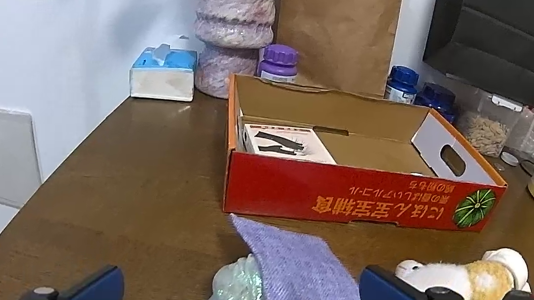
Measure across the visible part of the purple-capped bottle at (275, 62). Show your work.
Actual size ~ 5.6 cm
Edge pixels: (261, 60), (296, 65)
Size in the image = sqrt((296 - 261)**2 + (65 - 60)**2) = 35 px
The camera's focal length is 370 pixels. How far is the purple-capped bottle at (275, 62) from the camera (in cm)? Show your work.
Distance from the camera = focal length * actual size / size in the image = 370 * 5.6 / 35 = 59.2 cm
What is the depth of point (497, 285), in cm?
23.4
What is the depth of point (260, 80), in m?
0.509
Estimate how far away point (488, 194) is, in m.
0.351
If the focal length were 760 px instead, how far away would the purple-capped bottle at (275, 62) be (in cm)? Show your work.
Distance from the camera = focal length * actual size / size in the image = 760 * 5.6 / 35 = 121.6 cm
